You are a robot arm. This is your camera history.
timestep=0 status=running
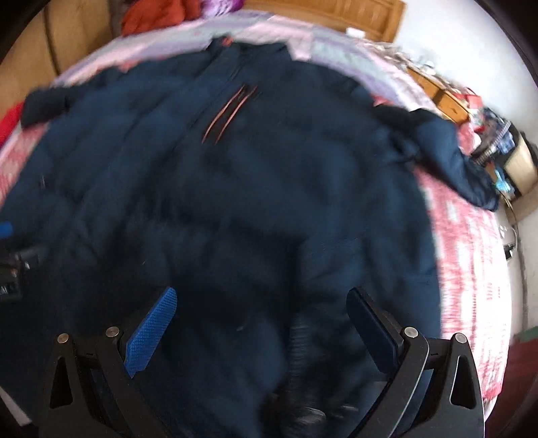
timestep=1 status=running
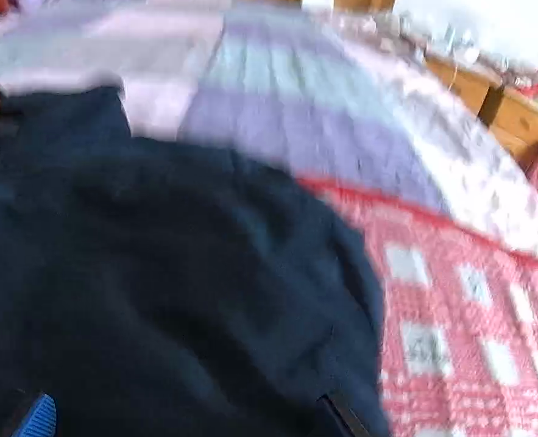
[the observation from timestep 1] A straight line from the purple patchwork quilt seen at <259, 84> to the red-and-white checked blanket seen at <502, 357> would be 48.8 cm long.
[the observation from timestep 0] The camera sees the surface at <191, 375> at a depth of 10.3 cm.
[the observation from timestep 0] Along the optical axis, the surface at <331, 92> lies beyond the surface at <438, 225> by 5.2 cm.
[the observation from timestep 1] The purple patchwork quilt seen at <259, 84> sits 56.7 cm from the camera.
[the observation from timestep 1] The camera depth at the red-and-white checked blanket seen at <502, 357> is 25.0 cm.
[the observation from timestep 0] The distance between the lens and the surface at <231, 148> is 18.0 cm.
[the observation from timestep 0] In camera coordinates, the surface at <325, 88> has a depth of 26.7 cm.
